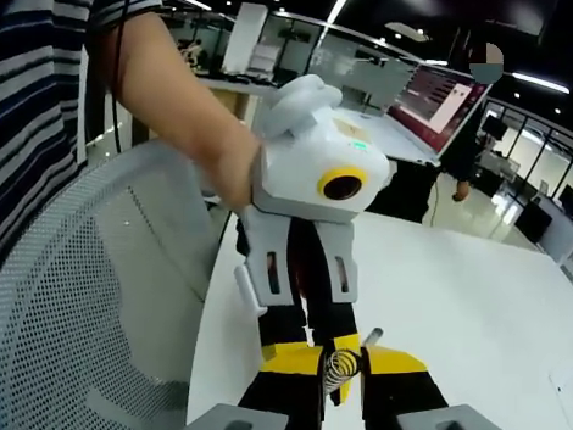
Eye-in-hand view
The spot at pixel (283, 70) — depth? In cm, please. 512
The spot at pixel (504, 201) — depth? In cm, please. 370
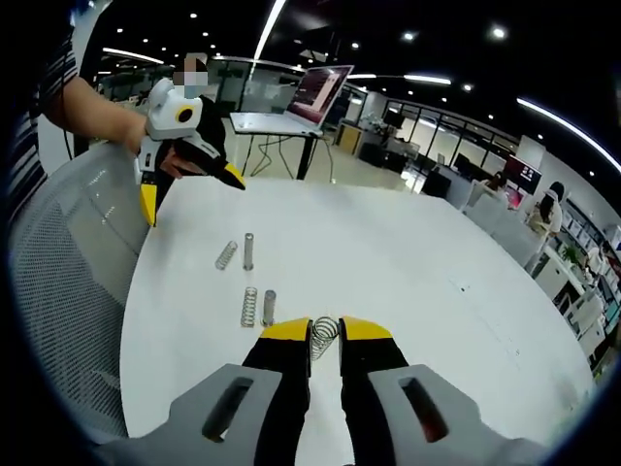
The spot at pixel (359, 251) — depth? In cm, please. 39
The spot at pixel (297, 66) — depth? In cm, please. 432
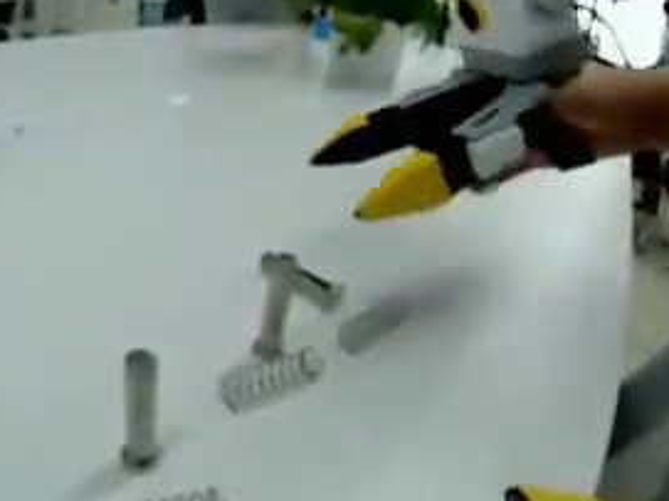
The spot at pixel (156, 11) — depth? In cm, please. 397
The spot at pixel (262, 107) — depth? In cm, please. 69
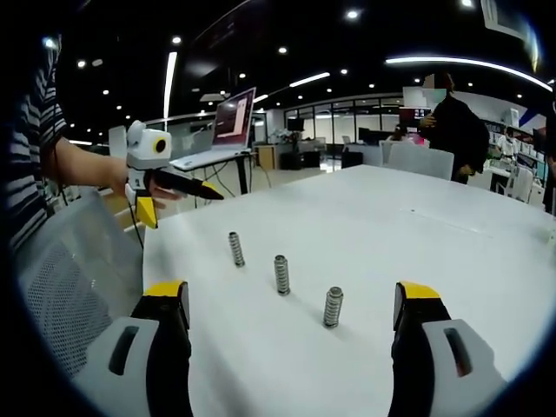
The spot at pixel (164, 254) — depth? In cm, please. 30
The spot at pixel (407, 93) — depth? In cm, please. 366
